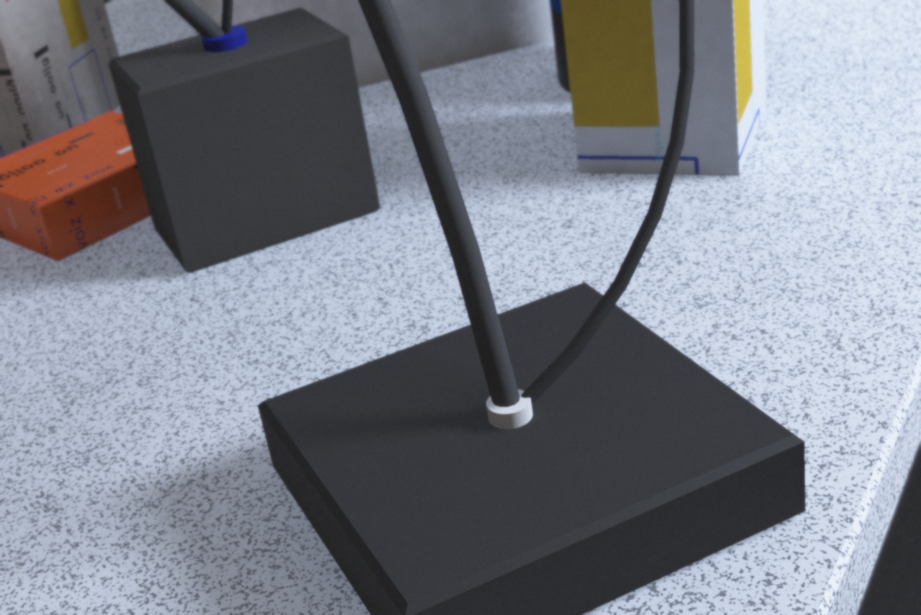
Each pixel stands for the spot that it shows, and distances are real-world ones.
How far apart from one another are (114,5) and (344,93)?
451 millimetres

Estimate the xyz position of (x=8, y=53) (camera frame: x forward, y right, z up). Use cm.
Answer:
(63.1, -21.5, 12.1)

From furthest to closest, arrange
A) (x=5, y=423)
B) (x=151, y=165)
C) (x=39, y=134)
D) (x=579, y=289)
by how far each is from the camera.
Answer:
(x=39, y=134)
(x=151, y=165)
(x=5, y=423)
(x=579, y=289)

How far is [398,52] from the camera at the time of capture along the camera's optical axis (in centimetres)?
33.4

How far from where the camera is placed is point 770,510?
0.345m

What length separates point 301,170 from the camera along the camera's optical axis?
1.752ft

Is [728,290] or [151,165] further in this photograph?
[151,165]

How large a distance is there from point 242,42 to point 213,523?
0.708ft

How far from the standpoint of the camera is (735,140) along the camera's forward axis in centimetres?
53.2

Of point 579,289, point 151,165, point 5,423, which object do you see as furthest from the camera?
point 151,165

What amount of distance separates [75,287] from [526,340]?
223mm

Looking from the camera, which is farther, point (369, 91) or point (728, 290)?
point (369, 91)

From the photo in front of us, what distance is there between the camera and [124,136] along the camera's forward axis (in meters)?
0.605

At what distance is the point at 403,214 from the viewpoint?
553 millimetres

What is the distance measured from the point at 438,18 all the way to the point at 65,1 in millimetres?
191

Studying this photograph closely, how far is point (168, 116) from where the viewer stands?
50.1 centimetres

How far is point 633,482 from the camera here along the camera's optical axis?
332mm

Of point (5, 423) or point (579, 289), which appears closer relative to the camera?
point (579, 289)

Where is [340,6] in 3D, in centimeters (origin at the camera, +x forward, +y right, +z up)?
(67.6, -6.1, 15.3)

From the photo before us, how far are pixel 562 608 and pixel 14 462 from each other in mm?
200

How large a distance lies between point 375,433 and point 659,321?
0.126 meters

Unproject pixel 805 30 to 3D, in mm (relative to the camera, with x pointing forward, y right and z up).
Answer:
(679, 177, 142)

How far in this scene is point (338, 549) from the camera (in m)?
0.350
